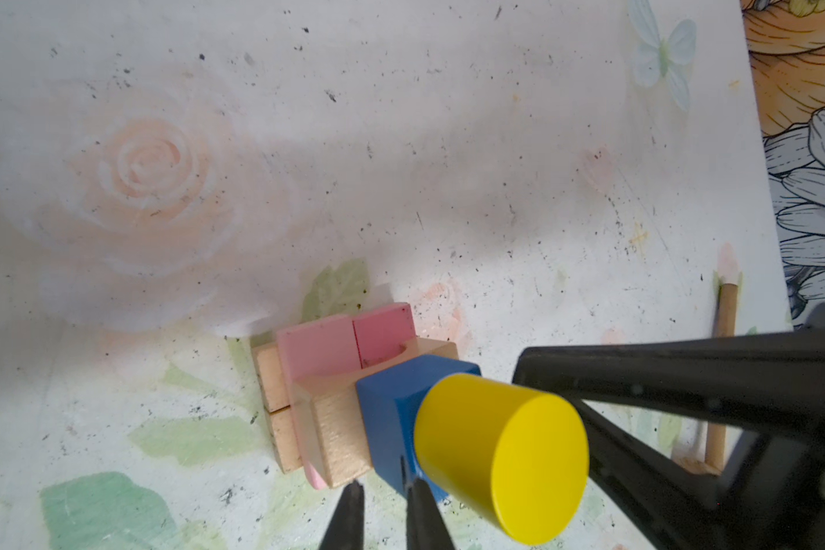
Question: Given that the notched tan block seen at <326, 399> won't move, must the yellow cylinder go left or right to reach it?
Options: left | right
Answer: left

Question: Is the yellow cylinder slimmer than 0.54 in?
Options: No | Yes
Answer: No

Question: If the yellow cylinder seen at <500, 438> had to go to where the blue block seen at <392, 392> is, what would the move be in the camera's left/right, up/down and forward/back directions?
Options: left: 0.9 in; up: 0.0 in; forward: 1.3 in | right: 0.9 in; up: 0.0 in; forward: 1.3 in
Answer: left: 0.9 in; up: 0.0 in; forward: 1.3 in

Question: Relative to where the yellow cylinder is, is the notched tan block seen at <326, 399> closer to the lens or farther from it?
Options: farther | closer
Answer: farther

